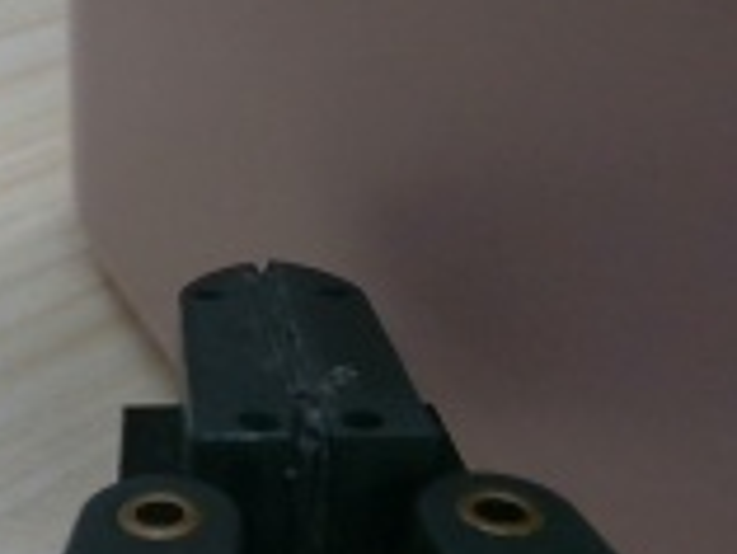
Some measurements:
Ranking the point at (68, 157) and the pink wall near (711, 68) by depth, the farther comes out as the point at (68, 157).
